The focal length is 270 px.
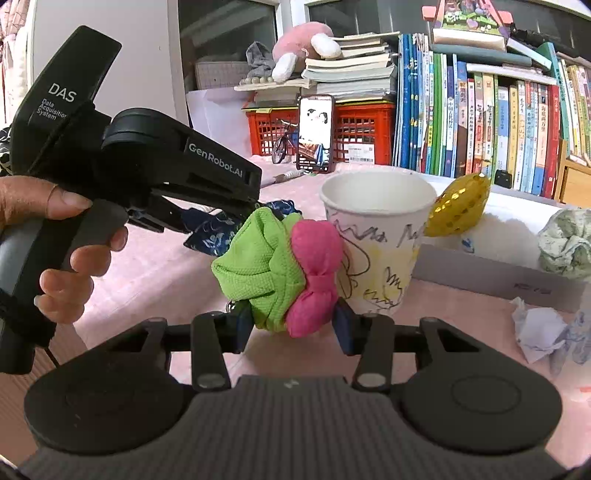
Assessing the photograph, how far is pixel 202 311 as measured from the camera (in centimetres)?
20.5

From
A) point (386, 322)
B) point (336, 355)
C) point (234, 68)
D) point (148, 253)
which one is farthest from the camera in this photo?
point (234, 68)

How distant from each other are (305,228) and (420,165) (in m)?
0.492

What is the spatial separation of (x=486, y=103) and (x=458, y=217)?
40.0 cm

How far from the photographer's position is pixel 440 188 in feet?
1.205

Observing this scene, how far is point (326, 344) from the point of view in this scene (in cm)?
16.9

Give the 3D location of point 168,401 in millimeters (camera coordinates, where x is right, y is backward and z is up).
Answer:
(-26, -46, -35)

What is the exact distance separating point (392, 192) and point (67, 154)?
0.200m

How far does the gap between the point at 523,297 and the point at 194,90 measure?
0.717m

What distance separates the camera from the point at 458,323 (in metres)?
0.167

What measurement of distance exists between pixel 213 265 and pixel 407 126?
0.510 metres

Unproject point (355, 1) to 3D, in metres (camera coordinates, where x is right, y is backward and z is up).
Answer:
(0.200, -0.622, 0.740)

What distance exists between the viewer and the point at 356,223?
0.147 metres

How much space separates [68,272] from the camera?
0.101 meters

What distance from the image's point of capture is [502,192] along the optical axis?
1.350ft

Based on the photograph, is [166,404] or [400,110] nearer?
[166,404]

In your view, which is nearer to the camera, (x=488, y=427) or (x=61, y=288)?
(x=488, y=427)

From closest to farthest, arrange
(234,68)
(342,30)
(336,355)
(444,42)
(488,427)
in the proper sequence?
(488,427) → (336,355) → (444,42) → (234,68) → (342,30)

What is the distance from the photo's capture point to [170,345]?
7.9 centimetres

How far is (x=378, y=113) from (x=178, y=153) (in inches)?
19.31

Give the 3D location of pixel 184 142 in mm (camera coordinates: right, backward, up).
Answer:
(-47, -108, 40)

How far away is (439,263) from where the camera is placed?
0.654ft

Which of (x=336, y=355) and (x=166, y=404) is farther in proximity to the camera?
(x=336, y=355)
